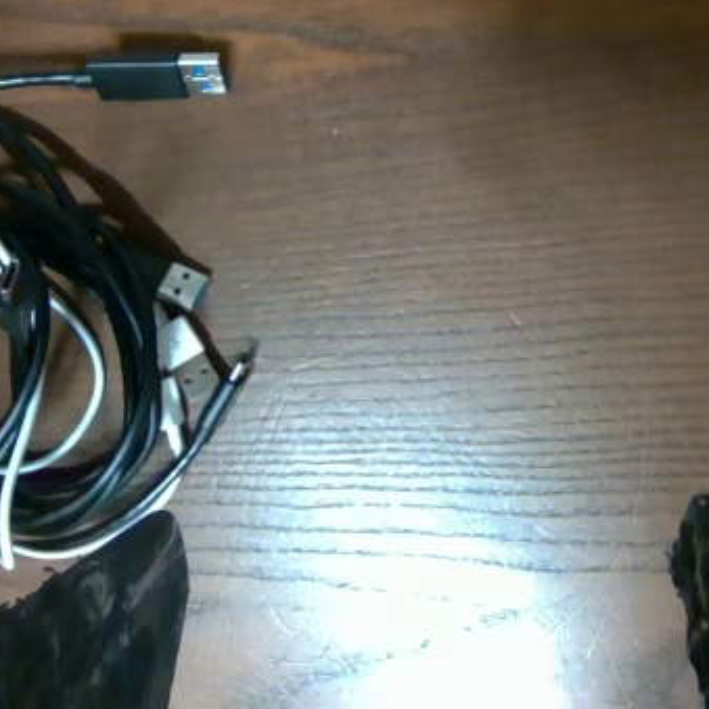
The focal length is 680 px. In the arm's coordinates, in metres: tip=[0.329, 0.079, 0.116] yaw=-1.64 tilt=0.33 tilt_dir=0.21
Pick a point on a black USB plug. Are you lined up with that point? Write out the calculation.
Black USB plug: pixel (139, 74)
Going straight down, the gripper lands at: (453, 392)
Error right in the picture ~ -0.097 m
Error up in the picture ~ 0.100 m
Picture right, in the arm's axes = (cos(yaw), sin(yaw)) = (cos(-1.64), sin(-1.64)) = (-0.069, -0.998)
Picture up, in the arm's axes = (-sin(yaw), cos(yaw)) = (0.998, -0.069)
Move = error right * picture right + error up * picture up = -0.097 * (-0.069, -0.998) + 0.100 * (0.998, -0.069) = (0.106, 0.090) m
Target = tip + move = (0.329, 0.079) + (0.106, 0.090) = (0.435, 0.169) m
Length of the move = sqrt(0.106**2 + 0.090**2) = 0.139 m
Lined up (within 0.02 m)? 0.139 >= 0.02, so no
